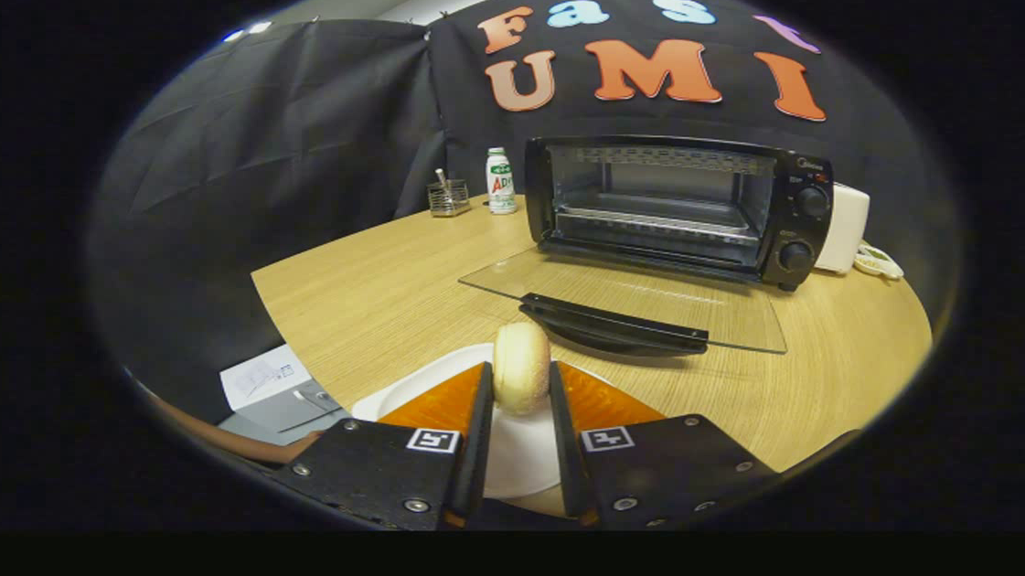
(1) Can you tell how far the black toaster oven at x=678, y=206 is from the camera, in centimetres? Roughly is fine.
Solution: 39
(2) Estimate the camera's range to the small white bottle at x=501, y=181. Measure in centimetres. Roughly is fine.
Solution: 73
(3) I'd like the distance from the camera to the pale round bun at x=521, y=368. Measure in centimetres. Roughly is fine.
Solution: 13
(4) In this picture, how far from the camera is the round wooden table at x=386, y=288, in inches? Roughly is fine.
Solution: 16
